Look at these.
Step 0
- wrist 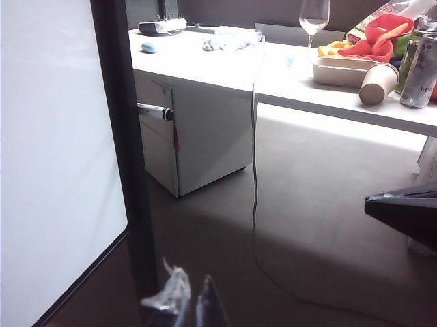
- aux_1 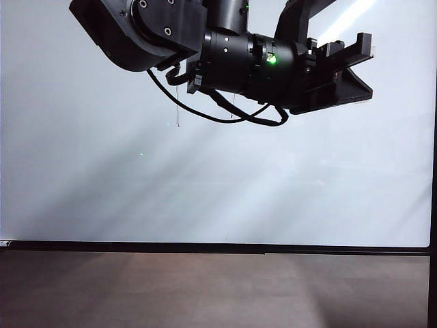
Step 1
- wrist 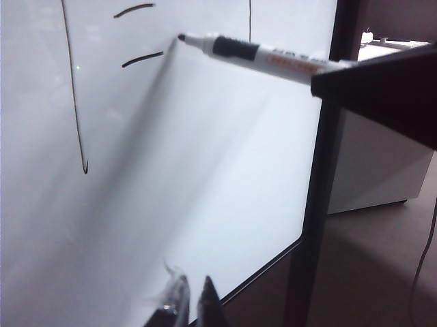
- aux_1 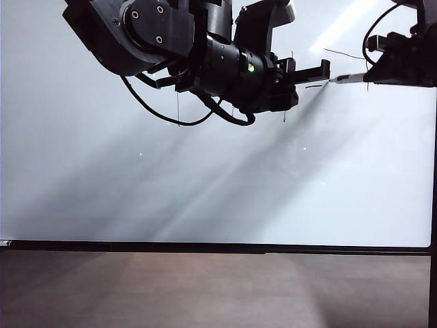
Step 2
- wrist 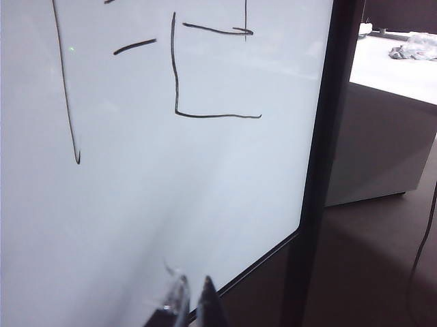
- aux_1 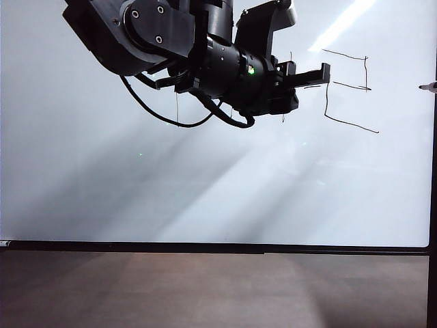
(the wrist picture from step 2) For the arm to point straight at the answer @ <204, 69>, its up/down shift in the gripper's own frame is 28 mm up.
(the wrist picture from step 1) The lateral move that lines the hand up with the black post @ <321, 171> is 138 mm to the right.
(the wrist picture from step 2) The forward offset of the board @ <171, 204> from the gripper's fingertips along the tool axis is 154 mm.
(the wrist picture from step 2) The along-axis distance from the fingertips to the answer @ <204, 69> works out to 179 mm.
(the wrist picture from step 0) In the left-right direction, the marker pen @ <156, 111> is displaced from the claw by 82 mm to the left.
